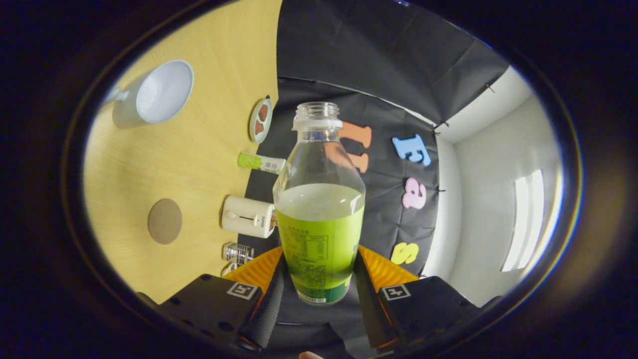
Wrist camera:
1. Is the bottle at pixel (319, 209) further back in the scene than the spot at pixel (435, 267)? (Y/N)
N.
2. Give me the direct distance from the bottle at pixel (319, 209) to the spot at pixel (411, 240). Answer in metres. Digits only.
1.151
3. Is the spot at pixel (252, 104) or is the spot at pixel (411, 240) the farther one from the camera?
spot at pixel (411, 240)
